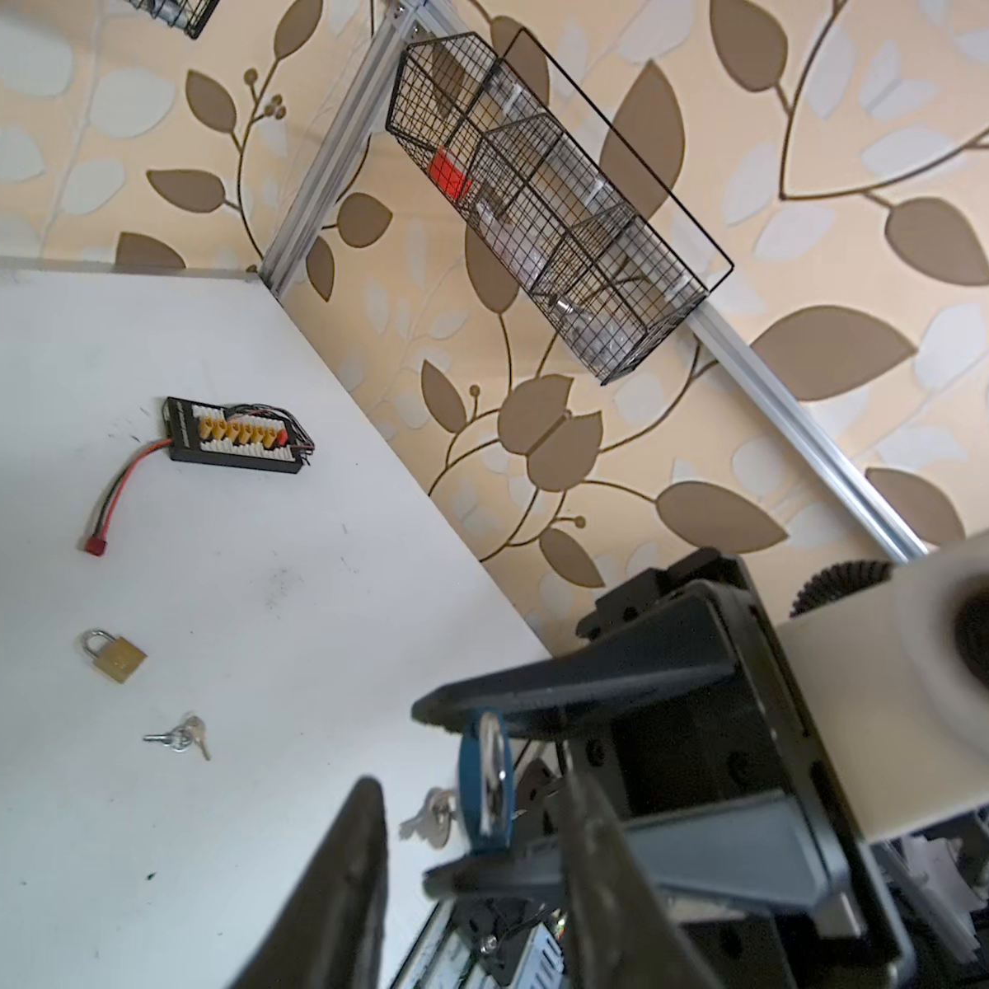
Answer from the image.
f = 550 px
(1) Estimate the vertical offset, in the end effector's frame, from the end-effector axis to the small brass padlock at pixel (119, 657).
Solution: For the arm to point straight at the small brass padlock at pixel (119, 657), its up/down shift in the gripper's own frame is 20.0 centimetres down.
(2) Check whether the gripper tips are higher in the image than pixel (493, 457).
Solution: No.
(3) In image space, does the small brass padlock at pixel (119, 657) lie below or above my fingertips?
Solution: The small brass padlock at pixel (119, 657) appears above the fingertips in the photo.
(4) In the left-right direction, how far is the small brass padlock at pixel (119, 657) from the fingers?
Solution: For the small brass padlock at pixel (119, 657): 26.5 centimetres to the left.
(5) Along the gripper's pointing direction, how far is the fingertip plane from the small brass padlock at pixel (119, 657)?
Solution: It's 26.0 centimetres.
